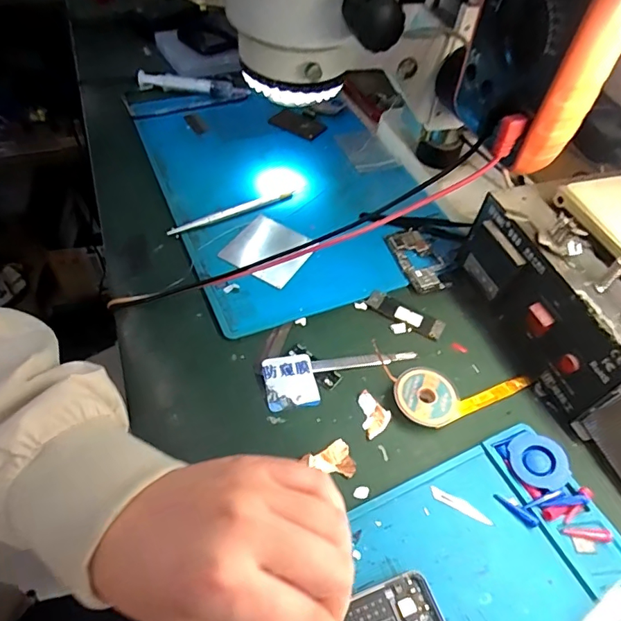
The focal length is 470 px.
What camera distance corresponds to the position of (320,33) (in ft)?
1.05

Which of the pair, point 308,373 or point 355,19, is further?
point 308,373

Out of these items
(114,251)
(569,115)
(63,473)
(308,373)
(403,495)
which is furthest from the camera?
(114,251)

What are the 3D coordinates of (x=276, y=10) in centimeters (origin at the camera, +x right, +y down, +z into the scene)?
(-2.3, -19.5, 31.1)

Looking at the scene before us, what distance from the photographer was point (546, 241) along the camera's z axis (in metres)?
0.33

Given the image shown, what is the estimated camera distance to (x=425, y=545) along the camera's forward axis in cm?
28.5

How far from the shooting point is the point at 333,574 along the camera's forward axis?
19.7 cm

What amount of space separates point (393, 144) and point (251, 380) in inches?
12.95

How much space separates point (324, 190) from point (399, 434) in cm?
26.0

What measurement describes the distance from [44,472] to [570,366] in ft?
1.06

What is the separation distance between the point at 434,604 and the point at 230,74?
581 mm

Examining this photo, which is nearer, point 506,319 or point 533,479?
point 533,479

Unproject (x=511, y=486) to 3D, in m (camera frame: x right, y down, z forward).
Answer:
(0.130, 0.114, 0.310)

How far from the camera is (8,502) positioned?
234 mm

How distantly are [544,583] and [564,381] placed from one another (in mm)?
129

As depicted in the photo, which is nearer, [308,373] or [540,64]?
[540,64]

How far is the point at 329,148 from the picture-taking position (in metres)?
0.52

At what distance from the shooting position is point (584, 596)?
0.898 feet

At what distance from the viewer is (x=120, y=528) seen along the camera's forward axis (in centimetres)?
21.4

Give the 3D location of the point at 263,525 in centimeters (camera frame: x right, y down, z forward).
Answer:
(-2.0, 9.1, 20.0)

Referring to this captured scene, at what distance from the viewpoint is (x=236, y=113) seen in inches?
21.86

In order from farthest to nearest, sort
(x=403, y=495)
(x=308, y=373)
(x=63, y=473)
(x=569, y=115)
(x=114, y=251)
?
1. (x=114, y=251)
2. (x=308, y=373)
3. (x=403, y=495)
4. (x=569, y=115)
5. (x=63, y=473)
